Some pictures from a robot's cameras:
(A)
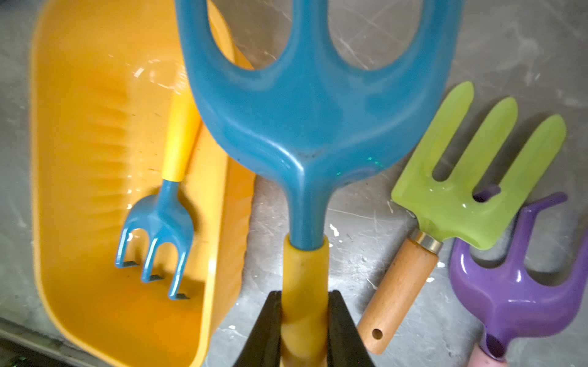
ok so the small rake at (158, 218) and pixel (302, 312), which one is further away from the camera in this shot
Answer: In this photo, of the small rake at (158, 218) and pixel (302, 312), the more distant one is the small rake at (158, 218).
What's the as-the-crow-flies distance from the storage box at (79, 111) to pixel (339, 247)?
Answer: The 3D distance between the storage box at (79, 111) and pixel (339, 247) comes to 242 mm.
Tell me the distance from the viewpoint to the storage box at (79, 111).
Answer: From the look of it, the storage box at (79, 111) is 171 mm from the camera.
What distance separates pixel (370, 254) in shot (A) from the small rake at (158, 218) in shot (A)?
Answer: The straight-line distance between pixel (370, 254) in shot (A) and the small rake at (158, 218) in shot (A) is 182 mm.
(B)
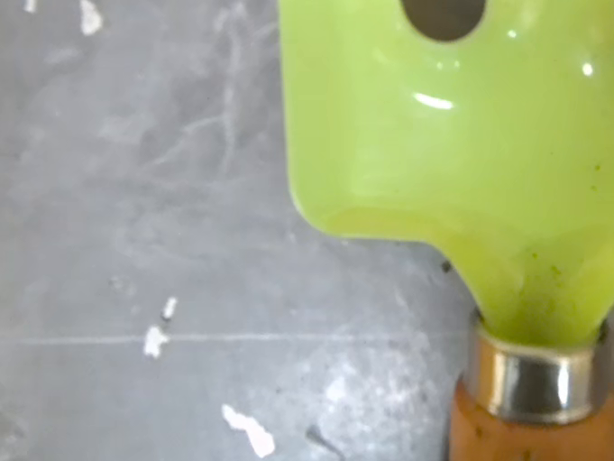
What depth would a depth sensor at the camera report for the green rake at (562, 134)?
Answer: The range from the camera to the green rake at (562, 134) is 67 mm.
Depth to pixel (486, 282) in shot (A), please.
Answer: The estimated depth of pixel (486, 282) in shot (A) from the camera is 143 mm.
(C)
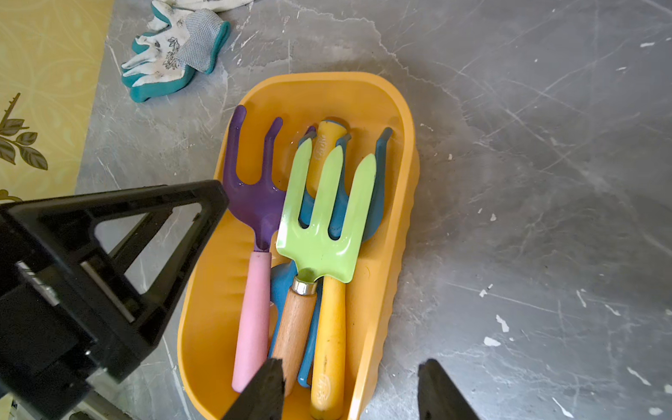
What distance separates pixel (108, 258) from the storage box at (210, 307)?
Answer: The direct distance between pixel (108, 258) and the storage box at (210, 307) works out to 146 mm.
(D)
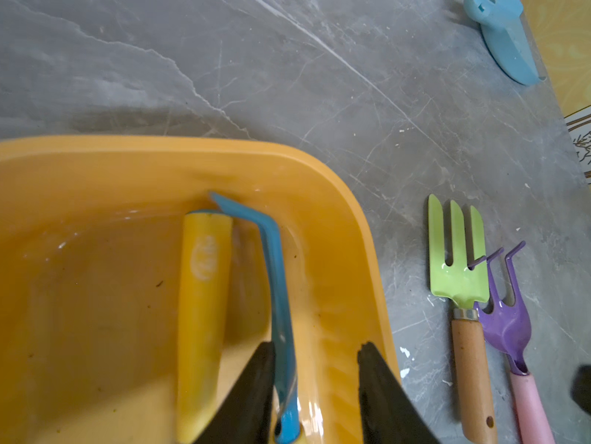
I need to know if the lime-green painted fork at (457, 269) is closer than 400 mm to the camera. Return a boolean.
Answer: true
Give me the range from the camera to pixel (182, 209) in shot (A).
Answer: The camera's distance to pixel (182, 209) in shot (A) comes out to 188 mm.
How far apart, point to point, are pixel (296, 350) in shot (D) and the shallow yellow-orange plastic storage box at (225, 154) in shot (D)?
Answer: The distance from pixel (296, 350) in shot (D) to the shallow yellow-orange plastic storage box at (225, 154) in shot (D) is 122 mm.
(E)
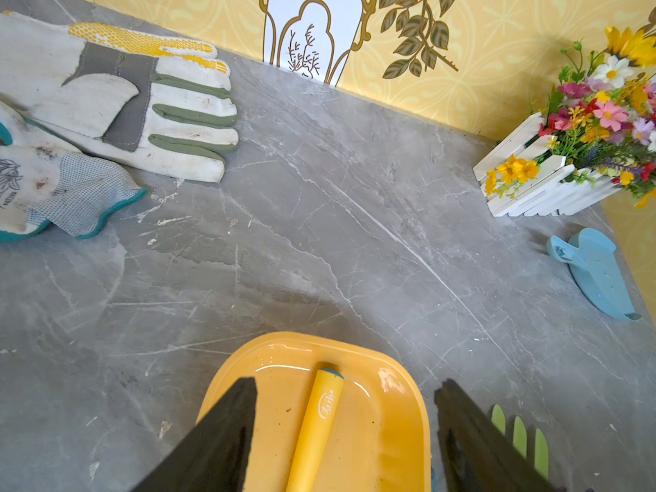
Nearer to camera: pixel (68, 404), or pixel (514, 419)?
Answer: In the depth comparison of pixel (68, 404) and pixel (514, 419), the closer one is pixel (68, 404).
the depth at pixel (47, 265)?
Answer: The z-distance from the camera to pixel (47, 265) is 240 mm.
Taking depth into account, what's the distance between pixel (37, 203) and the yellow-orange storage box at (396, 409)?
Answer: Between pixel (37, 203) and the yellow-orange storage box at (396, 409), the distance is 333 mm.
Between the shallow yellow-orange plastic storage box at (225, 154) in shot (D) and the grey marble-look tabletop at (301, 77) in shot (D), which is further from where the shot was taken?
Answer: As for the grey marble-look tabletop at (301, 77) in shot (D) and the shallow yellow-orange plastic storage box at (225, 154) in shot (D), the farther away is the grey marble-look tabletop.
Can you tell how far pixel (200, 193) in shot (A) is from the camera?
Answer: From the lens, pixel (200, 193) in shot (A) is about 196 mm away.
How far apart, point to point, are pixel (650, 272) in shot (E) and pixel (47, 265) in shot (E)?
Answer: The 3D distance between pixel (650, 272) in shot (E) and pixel (47, 265) in shot (E) comes to 891 mm.
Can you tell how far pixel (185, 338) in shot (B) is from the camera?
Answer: The camera sees pixel (185, 338) in shot (B) at a depth of 115 mm.
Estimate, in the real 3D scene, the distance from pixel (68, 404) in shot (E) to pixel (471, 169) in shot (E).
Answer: Straight-line distance, pixel (68, 404) in shot (E) to pixel (471, 169) in shot (E): 552 mm.
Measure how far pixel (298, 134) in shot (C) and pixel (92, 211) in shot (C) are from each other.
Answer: Between pixel (298, 134) in shot (C) and pixel (92, 211) in shot (C), the distance is 195 mm.
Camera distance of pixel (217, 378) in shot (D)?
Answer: Along the camera's viewing axis, pixel (217, 378) in shot (D) is 133 mm out.
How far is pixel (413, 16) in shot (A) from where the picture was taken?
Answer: The z-distance from the camera to pixel (413, 16) in shot (A) is 145 mm.
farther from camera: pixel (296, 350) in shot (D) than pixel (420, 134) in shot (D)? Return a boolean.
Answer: false
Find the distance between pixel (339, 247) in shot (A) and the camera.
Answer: The photo places pixel (339, 247) in shot (A) at a depth of 172 mm.
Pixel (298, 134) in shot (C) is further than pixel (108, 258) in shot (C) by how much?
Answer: The front-to-back separation from pixel (108, 258) in shot (C) back to pixel (298, 134) in shot (C) is 169 mm.
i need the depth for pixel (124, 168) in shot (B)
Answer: The estimated depth of pixel (124, 168) in shot (B) from the camera is 110 mm.
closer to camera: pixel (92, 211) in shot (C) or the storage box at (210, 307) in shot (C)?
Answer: In the comparison between pixel (92, 211) in shot (C) and the storage box at (210, 307) in shot (C), the closer to the camera is pixel (92, 211) in shot (C).
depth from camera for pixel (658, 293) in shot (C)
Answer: The distance from the camera to pixel (658, 293) in shot (C) is 155 mm.
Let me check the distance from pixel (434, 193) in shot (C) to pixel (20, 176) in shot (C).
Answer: A string stretched from pixel (434, 193) in shot (C) to pixel (20, 176) in shot (C) would measure 678 mm.
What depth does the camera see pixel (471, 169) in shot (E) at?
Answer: The camera sees pixel (471, 169) in shot (E) at a depth of 458 mm.
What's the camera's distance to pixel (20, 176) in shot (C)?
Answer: The estimated depth of pixel (20, 176) in shot (C) from the camera is 508 mm.
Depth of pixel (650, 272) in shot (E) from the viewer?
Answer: Pixel (650, 272) in shot (E) sits 499 mm from the camera.
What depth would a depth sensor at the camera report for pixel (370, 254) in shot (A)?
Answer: Along the camera's viewing axis, pixel (370, 254) in shot (A) is 168 mm out.
